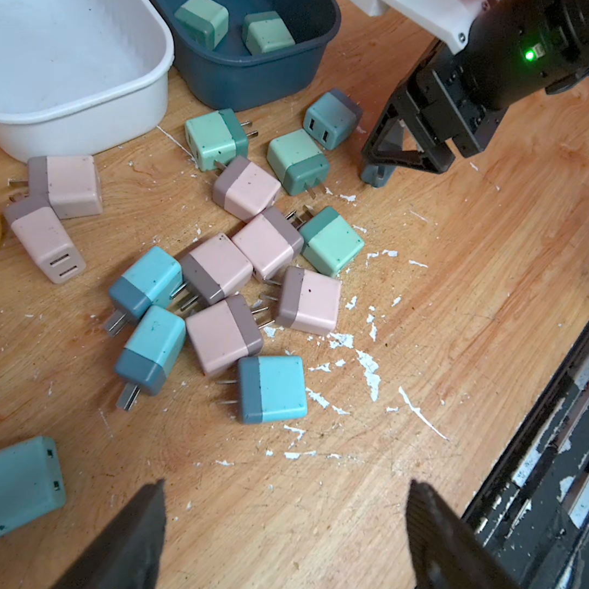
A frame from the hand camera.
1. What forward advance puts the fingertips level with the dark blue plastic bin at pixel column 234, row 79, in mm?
Approx. 303 mm.
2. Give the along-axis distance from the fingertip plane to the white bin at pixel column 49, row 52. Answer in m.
Approx. 0.340 m.
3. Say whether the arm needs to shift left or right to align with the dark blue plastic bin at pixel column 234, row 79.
Left.
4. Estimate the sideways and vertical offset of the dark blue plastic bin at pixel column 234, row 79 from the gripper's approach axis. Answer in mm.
Left by 41 mm, up by 99 mm.
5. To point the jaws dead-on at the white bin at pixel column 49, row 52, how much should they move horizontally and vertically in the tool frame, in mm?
Left by 219 mm, up by 122 mm.
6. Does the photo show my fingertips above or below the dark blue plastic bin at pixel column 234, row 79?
Below.
